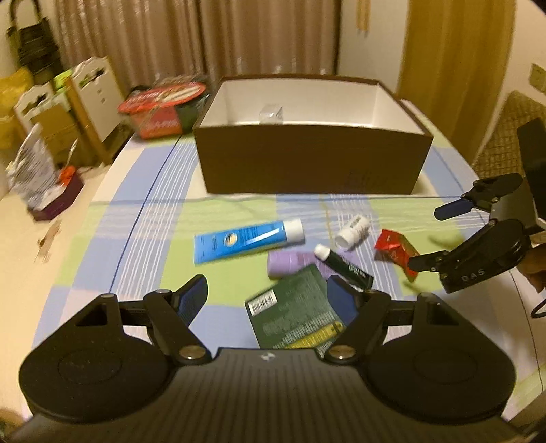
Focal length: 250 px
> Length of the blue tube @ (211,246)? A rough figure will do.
around 0.14 meters
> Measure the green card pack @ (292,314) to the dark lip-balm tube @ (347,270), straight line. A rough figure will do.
around 0.08 meters
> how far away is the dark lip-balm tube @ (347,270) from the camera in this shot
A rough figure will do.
around 0.27 meters
